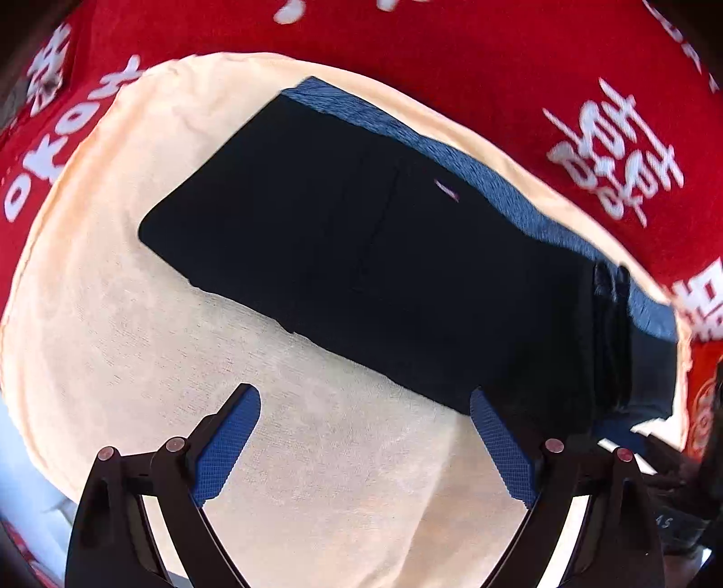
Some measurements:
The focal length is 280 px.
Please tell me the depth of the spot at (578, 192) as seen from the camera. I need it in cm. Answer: The depth is 23 cm.
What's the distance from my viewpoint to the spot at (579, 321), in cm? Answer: I'd say 19 cm.
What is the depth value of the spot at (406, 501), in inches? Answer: The spot at (406, 501) sits about 6 in away.
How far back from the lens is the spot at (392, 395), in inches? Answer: 7 in, roughly.
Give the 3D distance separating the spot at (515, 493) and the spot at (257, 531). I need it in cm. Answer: It's about 17 cm.
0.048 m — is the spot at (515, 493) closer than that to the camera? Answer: no
